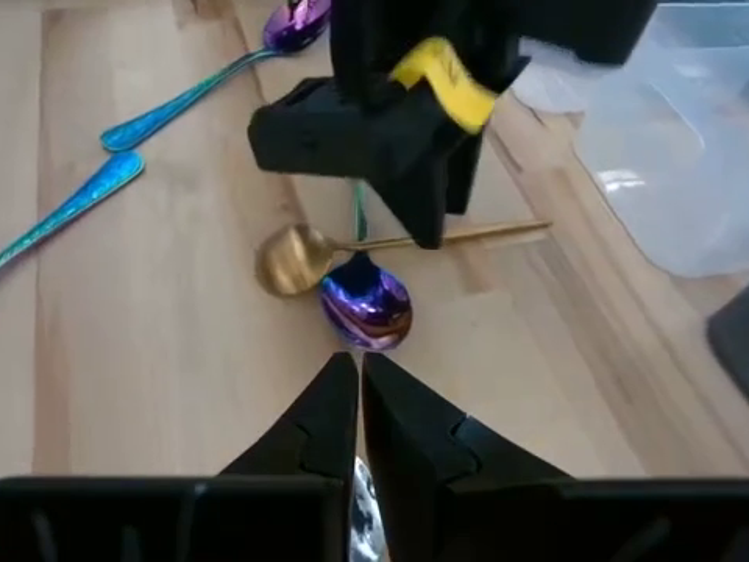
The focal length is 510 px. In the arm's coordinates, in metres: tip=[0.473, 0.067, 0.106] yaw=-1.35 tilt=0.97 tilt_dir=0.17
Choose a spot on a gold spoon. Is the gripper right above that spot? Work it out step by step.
Gold spoon: pixel (291, 259)
Spot straight below the gripper: (318, 494)
Offset right in the image ≈ -0.014 m
Offset up in the image ≈ 0.114 m
Image right, in the arm's axes = (cos(yaw), sin(yaw)) = (cos(-1.35), sin(-1.35)) = (0.219, -0.976)
Image up, in the arm's axes = (-sin(yaw), cos(yaw)) = (0.976, 0.219)
Move = offset right × image right + offset up × image up = -0.014 × (0.219, -0.976) + 0.114 × (0.976, 0.219) = (0.108, 0.039) m
Target = tip + move = (0.473, 0.067) + (0.108, 0.039) = (0.581, 0.106) m
Distance to move = √(0.108² + 0.039²) = 0.115 m
Lined up (within 0.02 m)? 0.115 ≥ 0.02, so no
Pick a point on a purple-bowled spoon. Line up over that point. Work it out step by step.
Purple-bowled spoon: pixel (365, 306)
Spot straight below the gripper: (318, 494)
Offset right in the image ≈ 0.019 m
Offset up in the image ≈ 0.076 m
Image right, in the arm's axes = (cos(yaw), sin(yaw)) = (cos(-1.35), sin(-1.35)) = (0.219, -0.976)
Image up, in the arm's axes = (-sin(yaw), cos(yaw)) = (0.976, 0.219)
Move = offset right × image right + offset up × image up = 0.019 × (0.219, -0.976) + 0.076 × (0.976, 0.219) = (0.078, -0.002) m
Target = tip + move = (0.473, 0.067) + (0.078, -0.002) = (0.551, 0.065) m
Distance to move = √(0.078² + (-0.002)²) = 0.078 m
Lined up already (within 0.02 m)? 0.078 ≥ 0.02, so no
